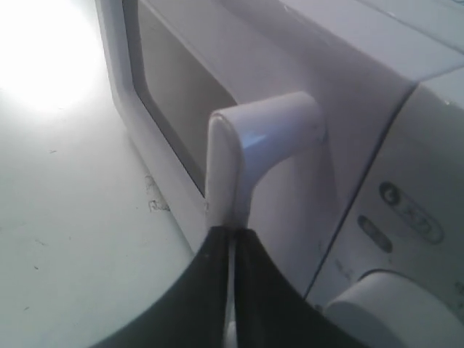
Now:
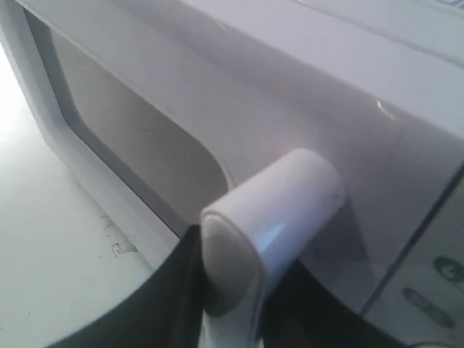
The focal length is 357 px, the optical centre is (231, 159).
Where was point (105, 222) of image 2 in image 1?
[148, 181]
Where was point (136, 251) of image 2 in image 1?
[169, 210]
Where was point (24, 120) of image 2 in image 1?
[102, 82]
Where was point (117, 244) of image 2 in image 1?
[154, 201]
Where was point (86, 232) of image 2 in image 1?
[131, 186]
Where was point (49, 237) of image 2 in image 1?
[99, 182]
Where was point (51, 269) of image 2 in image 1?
[95, 208]
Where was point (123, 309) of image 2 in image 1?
on the gripper
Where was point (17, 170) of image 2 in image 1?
[87, 122]
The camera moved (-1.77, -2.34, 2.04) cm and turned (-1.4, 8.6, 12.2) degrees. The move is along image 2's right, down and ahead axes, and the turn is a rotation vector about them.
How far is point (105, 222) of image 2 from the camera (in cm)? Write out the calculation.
In image 1: (148, 181)
Lens distortion: small
Corrected for the turn = (148, 181) rotated by (1.4, -8.6, -12.2) degrees = (96, 197)
Parallax in y = 197 − 222 = -25 px
Pixels from centre = 197 − 159 = 38 px
Depth = (focal length × move down − pixels from centre × move ahead) ÷ parallax = (357 × (-2.34) − 38 × 2.04) ÷ (-25) = (-835.38 − 77.52) ÷ (-25) = -912.9 ÷ (-25) = 36.5 cm
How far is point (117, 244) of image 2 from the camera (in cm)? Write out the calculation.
In image 1: (154, 201)
Lens distortion: small
Corrected for the turn = (154, 201) rotated by (1.4, -8.6, -12.2) degrees = (107, 216)
Parallax in y = 216 − 244 = -28 px
Pixels from centre = 216 − 159 = 57 px
Depth = (focal length × move down − pixels from centre × move ahead) ÷ parallax = (357 × (-2.34) − 57 × 2.04) ÷ (-28) = (-835.38 − 116.28) ÷ (-28) = -951.66 ÷ (-28) = 34.0 cm
